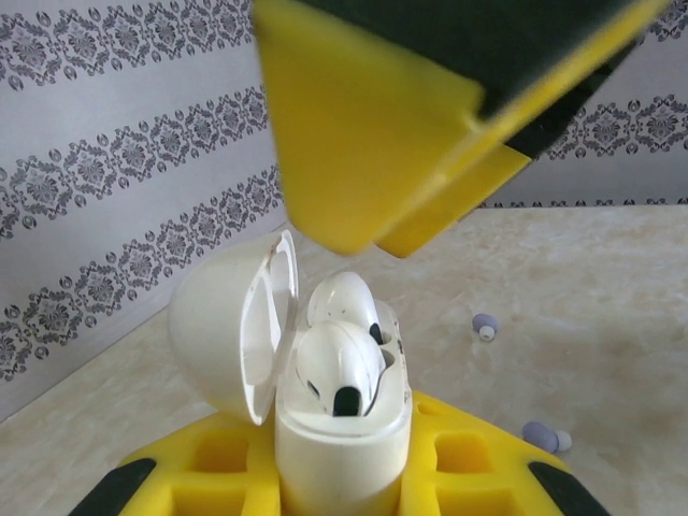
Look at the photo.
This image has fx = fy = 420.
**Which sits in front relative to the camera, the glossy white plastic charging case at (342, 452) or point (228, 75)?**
the glossy white plastic charging case at (342, 452)

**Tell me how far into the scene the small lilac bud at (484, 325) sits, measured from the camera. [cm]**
36.9 cm

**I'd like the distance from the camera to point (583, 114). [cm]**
56.3 cm

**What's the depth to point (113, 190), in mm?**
529 mm

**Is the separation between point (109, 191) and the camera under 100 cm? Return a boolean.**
true

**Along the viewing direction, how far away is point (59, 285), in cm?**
48.4 cm

